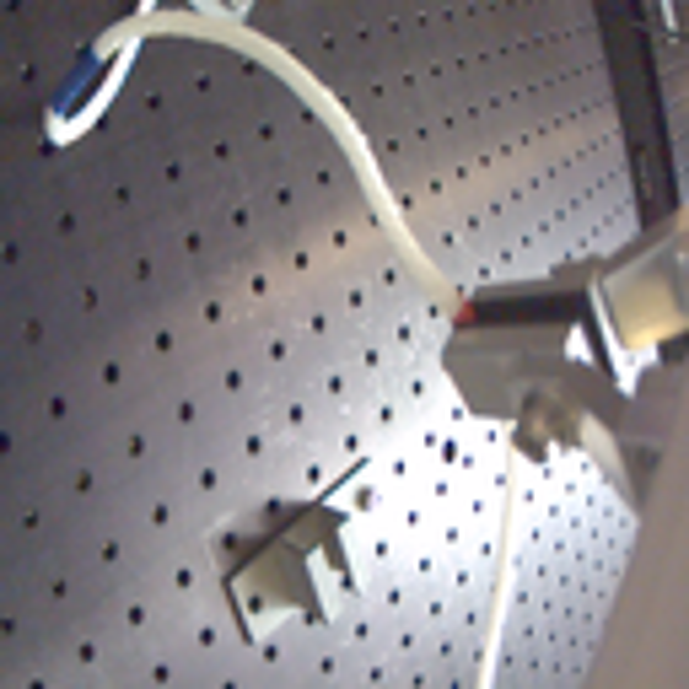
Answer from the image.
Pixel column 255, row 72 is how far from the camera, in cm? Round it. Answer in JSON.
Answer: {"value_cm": 25}
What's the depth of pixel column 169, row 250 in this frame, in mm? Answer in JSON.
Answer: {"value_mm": 230}
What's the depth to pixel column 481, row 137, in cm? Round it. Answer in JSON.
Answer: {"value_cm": 35}
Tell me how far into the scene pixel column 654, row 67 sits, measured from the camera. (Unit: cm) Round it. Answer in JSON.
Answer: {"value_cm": 53}
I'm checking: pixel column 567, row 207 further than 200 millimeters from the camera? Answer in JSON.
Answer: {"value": true}
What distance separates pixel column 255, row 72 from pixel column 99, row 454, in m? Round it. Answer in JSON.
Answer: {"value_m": 0.15}
